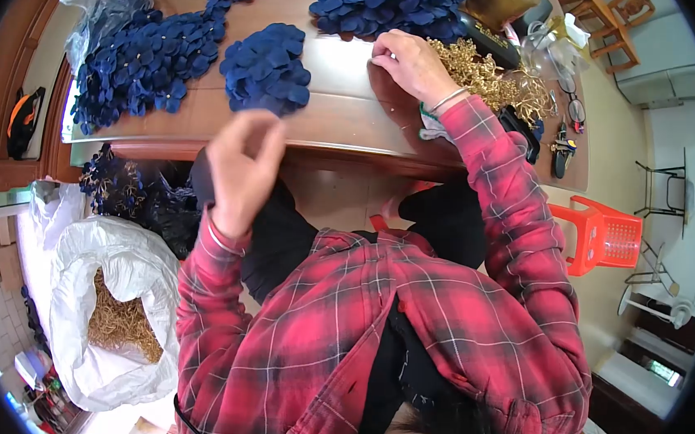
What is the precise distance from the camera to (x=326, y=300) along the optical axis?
0.232m

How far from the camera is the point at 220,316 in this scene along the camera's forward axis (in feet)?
0.944

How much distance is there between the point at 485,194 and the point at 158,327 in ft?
2.356

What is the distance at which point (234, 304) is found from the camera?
0.324 meters

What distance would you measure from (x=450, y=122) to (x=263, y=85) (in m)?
0.236

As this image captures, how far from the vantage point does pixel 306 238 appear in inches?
17.75

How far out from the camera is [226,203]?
0.235m

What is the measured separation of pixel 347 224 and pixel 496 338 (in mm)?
711

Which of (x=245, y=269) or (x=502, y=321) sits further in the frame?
(x=245, y=269)

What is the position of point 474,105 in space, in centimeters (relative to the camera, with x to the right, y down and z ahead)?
(15.2, -12.9, 25.1)

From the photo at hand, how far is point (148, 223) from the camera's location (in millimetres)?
674

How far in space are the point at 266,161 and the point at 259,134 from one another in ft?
0.095

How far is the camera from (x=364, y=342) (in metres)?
0.168

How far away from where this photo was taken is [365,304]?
0.713ft

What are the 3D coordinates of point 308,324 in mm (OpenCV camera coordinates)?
(-35, 99, 216)

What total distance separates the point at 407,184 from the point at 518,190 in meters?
0.629

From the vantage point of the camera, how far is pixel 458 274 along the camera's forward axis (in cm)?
24.5

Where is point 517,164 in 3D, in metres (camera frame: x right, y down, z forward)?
(0.201, -0.058, 0.245)

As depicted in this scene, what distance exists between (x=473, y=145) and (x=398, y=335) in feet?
0.739
